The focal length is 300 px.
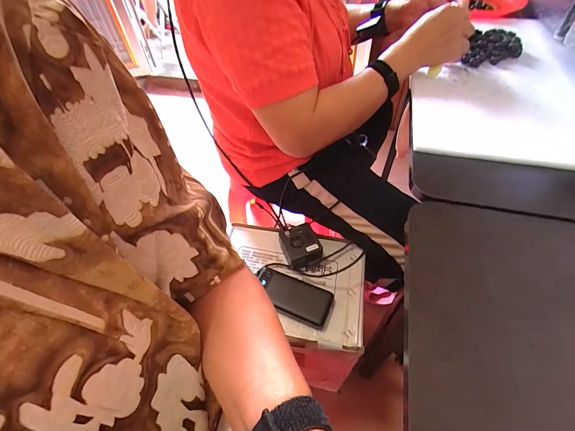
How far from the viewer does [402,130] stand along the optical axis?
113.3 centimetres

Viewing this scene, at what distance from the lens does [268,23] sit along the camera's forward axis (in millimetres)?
404

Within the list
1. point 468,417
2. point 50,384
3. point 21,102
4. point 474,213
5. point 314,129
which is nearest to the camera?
point 21,102

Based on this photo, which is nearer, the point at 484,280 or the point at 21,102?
the point at 21,102

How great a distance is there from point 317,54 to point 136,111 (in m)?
0.370

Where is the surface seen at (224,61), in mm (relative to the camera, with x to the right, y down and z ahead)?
(-98, -238, 458)

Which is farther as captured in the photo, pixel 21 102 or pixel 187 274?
pixel 187 274

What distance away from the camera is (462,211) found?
35.2cm

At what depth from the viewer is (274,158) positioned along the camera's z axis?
2.083 ft

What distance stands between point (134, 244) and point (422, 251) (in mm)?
268

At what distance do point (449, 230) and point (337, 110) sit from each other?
0.274 metres

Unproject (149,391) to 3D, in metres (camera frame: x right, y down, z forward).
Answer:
(-0.103, 0.131, 0.221)

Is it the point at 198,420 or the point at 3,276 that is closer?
the point at 3,276

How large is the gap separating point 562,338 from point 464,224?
128mm

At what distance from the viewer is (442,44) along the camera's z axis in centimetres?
53.6

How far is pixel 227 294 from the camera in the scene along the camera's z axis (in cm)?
26.2

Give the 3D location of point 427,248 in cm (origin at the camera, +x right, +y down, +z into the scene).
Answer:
(14.5, 3.4, 31.5)

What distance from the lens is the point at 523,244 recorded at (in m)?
0.328

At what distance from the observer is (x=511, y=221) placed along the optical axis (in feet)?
1.136

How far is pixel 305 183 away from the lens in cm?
64.2

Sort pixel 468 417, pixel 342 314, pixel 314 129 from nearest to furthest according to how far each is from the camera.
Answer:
pixel 468 417 → pixel 314 129 → pixel 342 314

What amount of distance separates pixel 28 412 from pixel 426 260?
1.050 ft

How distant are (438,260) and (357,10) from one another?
764 millimetres
